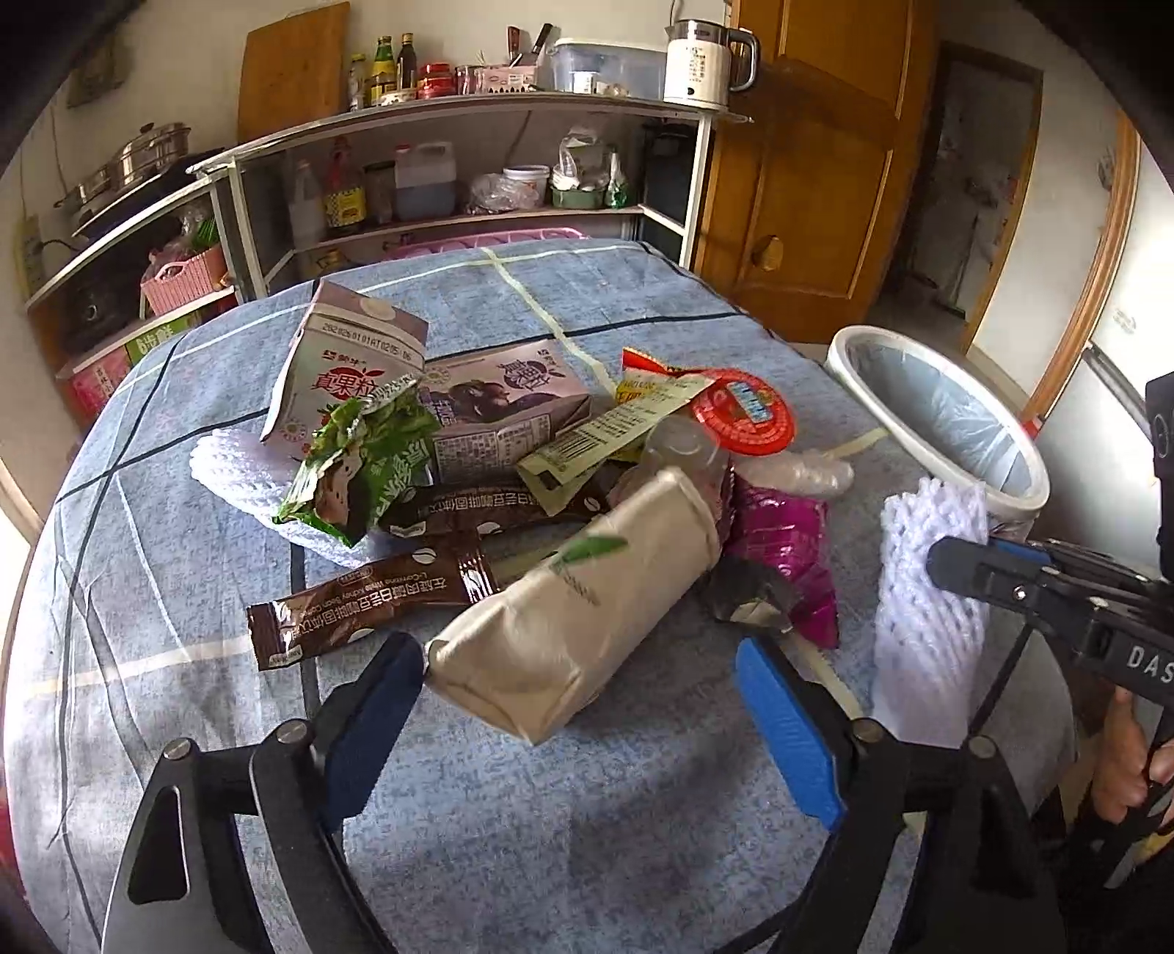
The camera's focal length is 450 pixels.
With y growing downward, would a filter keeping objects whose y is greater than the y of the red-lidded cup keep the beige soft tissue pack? yes
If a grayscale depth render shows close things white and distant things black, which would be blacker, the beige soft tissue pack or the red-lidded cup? the red-lidded cup
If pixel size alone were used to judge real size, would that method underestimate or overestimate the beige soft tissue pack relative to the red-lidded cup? overestimate
